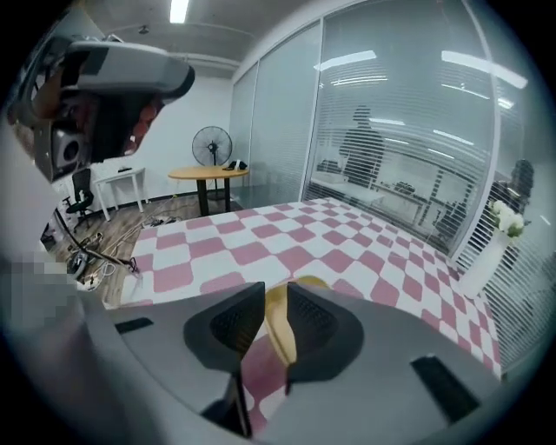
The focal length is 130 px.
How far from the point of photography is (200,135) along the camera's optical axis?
6.434ft

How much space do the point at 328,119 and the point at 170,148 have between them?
9.106 ft

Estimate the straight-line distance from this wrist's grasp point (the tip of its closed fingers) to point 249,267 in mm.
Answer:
175

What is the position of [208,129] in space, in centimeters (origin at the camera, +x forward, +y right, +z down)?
(198.1, -130.2, -165.8)

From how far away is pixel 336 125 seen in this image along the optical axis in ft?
2.32

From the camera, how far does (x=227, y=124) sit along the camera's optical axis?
7.520 ft

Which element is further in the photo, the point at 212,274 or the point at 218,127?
the point at 218,127

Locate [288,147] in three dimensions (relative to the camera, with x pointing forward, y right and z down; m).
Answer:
(1.091, 0.095, -0.648)

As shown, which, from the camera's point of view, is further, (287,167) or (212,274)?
(287,167)

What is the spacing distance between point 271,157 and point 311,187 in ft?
2.03

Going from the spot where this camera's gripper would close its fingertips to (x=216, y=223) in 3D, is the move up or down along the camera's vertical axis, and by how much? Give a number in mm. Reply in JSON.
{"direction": "up", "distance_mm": 38}

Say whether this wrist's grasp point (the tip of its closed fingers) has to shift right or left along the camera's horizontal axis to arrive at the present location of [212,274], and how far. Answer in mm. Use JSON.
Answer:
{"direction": "left", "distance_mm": 124}

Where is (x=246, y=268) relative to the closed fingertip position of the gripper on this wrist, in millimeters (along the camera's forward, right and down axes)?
(155, -60, 50)

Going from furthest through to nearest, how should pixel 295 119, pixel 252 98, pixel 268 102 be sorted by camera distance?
pixel 252 98, pixel 268 102, pixel 295 119

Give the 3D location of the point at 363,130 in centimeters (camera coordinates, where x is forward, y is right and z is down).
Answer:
(58.7, 48.9, -50.7)

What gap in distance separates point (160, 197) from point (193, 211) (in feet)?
3.63

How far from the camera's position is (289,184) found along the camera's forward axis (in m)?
1.19

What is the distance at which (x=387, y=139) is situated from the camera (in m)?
0.50

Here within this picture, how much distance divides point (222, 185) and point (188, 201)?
904 mm

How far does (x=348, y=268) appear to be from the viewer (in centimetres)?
28.6

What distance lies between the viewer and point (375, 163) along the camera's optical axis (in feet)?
1.94

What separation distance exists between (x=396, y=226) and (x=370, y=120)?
23.71 inches

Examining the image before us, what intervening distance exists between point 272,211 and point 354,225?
0.35 metres

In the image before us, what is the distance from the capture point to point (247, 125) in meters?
1.64

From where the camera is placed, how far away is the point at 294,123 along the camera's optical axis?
0.96m

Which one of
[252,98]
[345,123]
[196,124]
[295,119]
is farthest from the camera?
[196,124]

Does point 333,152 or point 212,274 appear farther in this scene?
point 333,152
